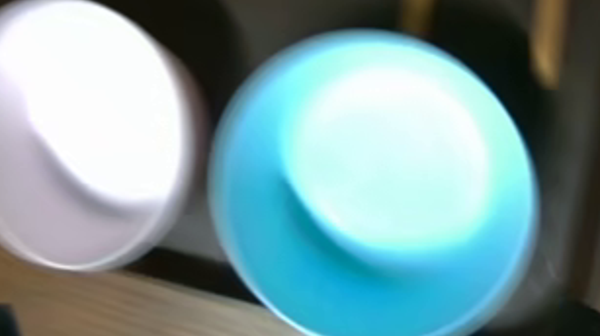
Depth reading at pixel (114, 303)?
33 cm

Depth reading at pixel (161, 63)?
26 cm

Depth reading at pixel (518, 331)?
28 cm

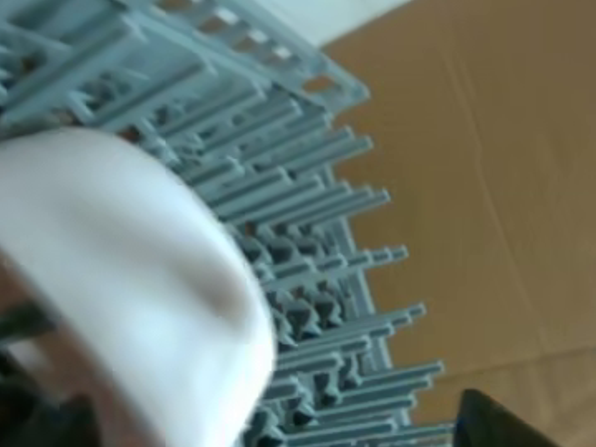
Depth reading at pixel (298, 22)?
58 cm

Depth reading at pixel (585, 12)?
53 cm

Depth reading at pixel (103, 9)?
27 cm

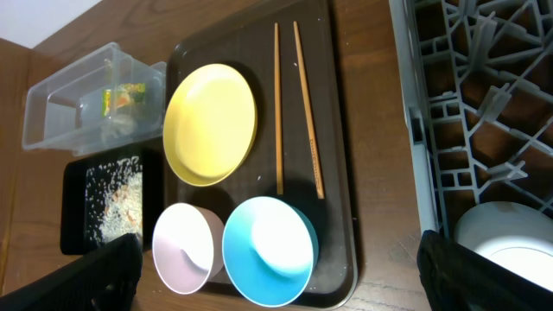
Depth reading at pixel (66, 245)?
56 cm

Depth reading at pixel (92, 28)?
69 cm

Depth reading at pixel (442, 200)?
26 cm

